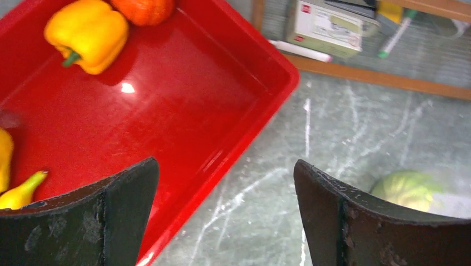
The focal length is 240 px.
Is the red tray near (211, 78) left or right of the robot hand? Looks like left.
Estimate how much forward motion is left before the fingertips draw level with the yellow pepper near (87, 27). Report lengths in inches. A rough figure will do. The yellow pepper near (87, 27) is 7 inches ahead.
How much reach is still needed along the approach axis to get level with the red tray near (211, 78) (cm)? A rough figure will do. Approx. 22 centimeters.
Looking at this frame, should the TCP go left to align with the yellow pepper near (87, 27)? Yes.
